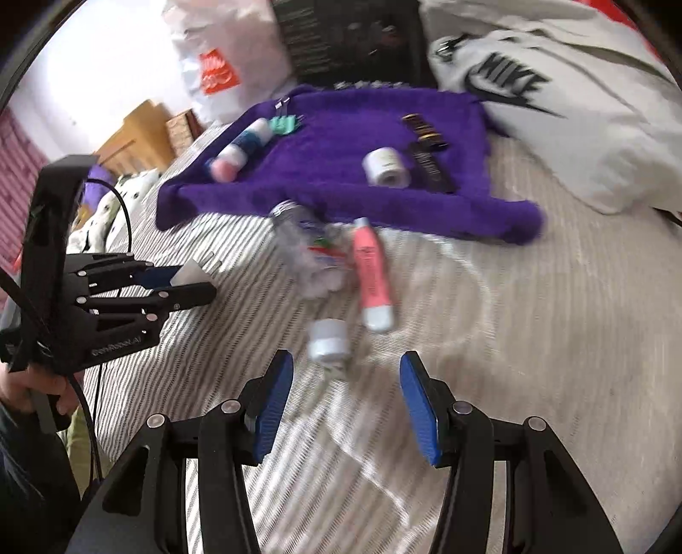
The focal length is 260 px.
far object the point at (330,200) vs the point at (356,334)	The point at (330,200).
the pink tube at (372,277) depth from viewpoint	17 cm.
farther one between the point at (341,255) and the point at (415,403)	The point at (341,255).
